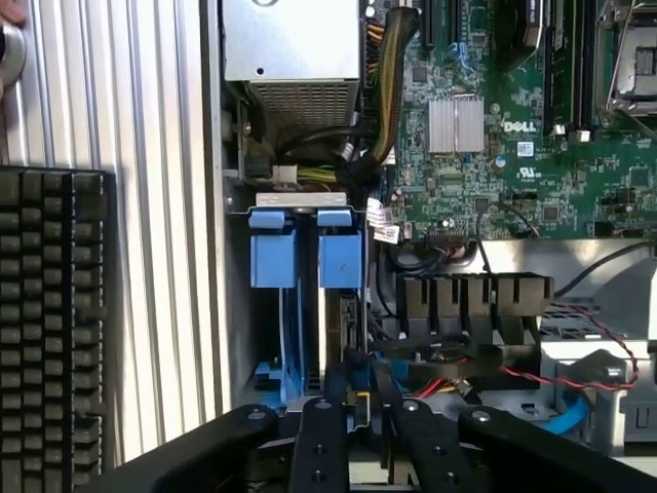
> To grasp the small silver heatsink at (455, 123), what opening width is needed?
4.5 cm, roughly.
